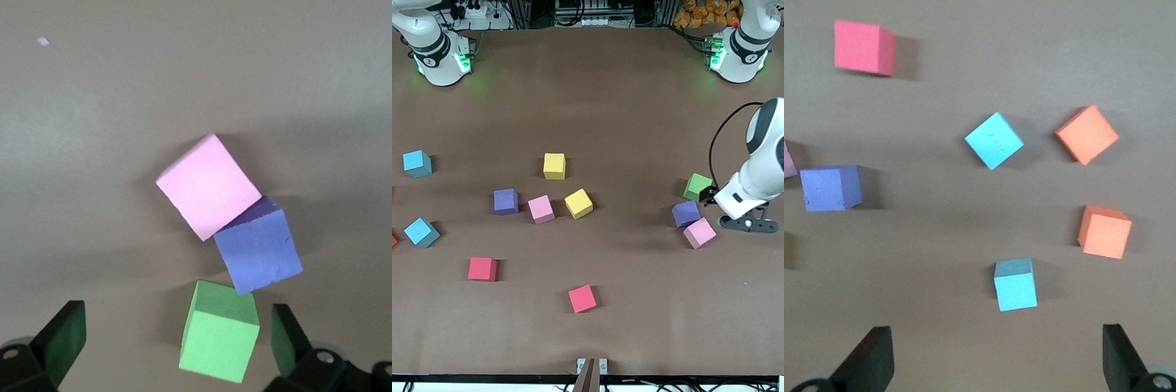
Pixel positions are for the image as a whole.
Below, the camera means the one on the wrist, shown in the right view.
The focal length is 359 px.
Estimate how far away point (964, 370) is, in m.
0.658
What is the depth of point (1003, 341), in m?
0.643
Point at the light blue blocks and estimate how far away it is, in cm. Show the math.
Position in the image: (1015, 284)
Edge pixels: (1011, 260), (1018, 309)
Apparent span = √((1018 − 1011)² + (309 − 260)²) = 49 px
Physical span ≈ 8.0 cm
Depth = focal length × physical span ÷ apparent span = 359 × 8.0 ÷ 49 = 58.6 cm
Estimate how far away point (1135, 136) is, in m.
0.558
